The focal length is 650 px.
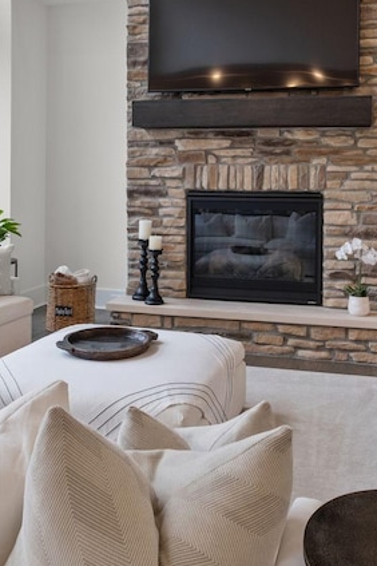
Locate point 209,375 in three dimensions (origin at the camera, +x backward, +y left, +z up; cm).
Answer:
(-274, -9, -36)

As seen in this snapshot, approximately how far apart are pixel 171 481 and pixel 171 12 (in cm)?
424

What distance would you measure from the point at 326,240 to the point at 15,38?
10.1ft

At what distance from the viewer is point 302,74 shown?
14.3ft

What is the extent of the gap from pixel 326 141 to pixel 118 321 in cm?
198

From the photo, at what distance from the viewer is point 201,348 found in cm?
305

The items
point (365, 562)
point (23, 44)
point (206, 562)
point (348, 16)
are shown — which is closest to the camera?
point (206, 562)

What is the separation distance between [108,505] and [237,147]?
4.03m

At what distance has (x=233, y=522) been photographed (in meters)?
0.93

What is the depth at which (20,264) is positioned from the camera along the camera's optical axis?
5719 millimetres

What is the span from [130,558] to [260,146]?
13.2 feet

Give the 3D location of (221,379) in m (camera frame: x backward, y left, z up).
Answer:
(-2.85, -0.14, -0.39)

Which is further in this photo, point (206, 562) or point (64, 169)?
point (64, 169)

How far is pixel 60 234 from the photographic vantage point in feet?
20.0

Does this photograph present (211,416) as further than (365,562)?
Yes

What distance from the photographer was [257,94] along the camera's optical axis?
14.9 ft

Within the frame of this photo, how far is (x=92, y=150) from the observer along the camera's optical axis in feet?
19.3

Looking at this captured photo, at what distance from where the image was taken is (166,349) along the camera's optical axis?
3.02m

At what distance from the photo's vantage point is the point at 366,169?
14.5ft

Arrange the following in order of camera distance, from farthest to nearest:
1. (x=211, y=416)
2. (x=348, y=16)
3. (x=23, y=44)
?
(x=23, y=44)
(x=348, y=16)
(x=211, y=416)

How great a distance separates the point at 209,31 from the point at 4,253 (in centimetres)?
213

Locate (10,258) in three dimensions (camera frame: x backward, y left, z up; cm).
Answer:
(-444, 120, 18)

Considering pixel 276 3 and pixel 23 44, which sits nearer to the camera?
pixel 276 3
